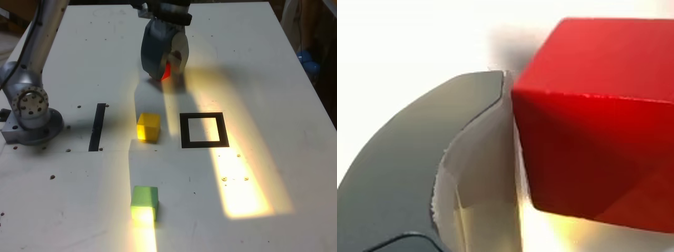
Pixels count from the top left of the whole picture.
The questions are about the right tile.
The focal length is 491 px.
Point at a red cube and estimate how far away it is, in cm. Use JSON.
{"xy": [614, 124], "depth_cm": 10.7}
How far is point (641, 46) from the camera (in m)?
0.12
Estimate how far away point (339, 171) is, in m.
0.24
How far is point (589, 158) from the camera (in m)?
0.12
